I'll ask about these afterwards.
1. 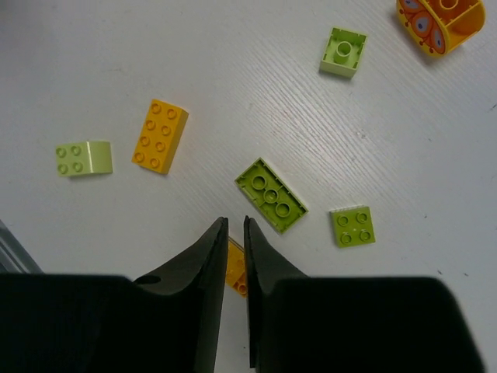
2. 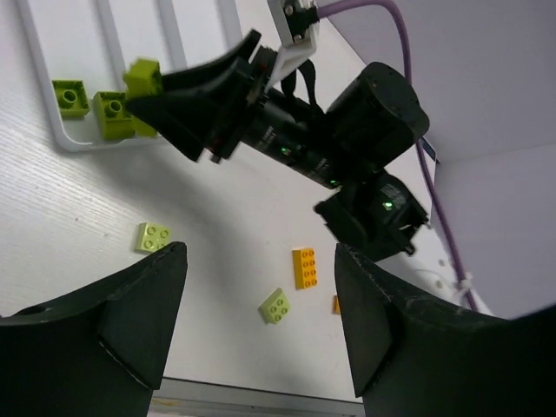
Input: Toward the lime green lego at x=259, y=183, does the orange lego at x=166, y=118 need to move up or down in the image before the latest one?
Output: down
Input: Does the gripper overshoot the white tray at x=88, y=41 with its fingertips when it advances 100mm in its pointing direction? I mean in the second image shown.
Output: no
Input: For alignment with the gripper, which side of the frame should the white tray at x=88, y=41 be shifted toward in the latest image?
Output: right
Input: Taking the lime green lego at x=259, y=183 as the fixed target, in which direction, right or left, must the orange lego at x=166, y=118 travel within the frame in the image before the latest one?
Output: right
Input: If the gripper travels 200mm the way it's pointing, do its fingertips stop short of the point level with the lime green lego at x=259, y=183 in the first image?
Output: no
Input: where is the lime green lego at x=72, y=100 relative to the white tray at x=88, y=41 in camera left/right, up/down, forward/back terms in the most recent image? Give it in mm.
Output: 1mm to the left; 76mm down; 29mm back
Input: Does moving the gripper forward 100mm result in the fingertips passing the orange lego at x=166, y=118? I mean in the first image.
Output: no
